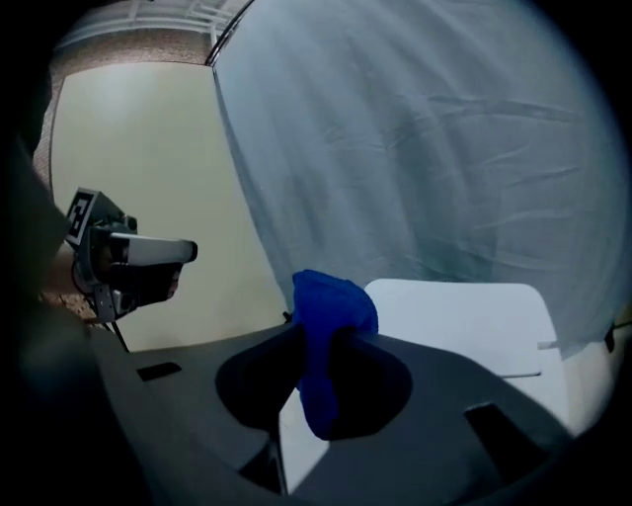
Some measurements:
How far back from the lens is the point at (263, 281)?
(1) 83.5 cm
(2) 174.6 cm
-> (1)
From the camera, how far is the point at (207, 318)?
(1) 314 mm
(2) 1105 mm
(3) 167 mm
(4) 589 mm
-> (4)
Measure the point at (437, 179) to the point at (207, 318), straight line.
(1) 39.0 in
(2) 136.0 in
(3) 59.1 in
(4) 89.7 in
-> (1)
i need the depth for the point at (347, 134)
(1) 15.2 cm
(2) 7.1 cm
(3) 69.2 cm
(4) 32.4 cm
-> (4)
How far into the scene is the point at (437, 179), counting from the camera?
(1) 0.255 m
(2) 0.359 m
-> (1)
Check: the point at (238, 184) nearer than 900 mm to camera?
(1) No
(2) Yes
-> (2)
